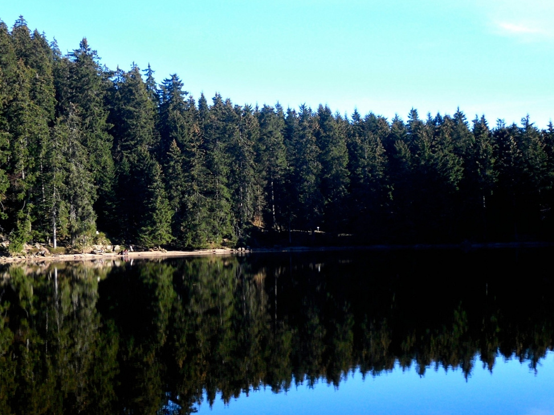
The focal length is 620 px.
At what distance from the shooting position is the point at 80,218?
73.5 metres

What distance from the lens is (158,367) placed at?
724 inches

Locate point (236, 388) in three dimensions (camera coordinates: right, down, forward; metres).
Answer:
(-1.10, 4.86, 16.80)

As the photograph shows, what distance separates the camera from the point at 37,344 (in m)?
21.1

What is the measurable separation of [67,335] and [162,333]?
3533 millimetres

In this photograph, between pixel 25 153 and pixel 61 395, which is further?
pixel 25 153

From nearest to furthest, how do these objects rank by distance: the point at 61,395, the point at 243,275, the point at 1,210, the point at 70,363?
the point at 61,395, the point at 70,363, the point at 243,275, the point at 1,210

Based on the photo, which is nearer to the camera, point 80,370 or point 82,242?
point 80,370

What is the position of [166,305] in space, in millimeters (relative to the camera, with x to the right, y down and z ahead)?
(-5538, 4918, 30733)

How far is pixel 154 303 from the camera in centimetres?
3140

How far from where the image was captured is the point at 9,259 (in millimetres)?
64223

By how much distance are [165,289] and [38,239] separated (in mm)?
40081

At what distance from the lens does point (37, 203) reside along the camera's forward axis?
7050 cm

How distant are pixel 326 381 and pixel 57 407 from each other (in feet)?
24.2

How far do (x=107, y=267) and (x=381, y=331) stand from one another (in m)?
38.7

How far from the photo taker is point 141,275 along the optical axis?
157 ft

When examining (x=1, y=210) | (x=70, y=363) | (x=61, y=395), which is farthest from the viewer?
(x=1, y=210)

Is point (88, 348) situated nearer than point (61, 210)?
Yes

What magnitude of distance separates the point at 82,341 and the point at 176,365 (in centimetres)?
485

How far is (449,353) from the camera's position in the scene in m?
20.6

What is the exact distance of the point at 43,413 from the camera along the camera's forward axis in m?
13.8

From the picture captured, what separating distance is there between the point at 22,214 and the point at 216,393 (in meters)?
58.1

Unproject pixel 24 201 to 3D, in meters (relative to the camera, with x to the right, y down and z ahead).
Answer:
(-29.43, -0.63, 70.10)
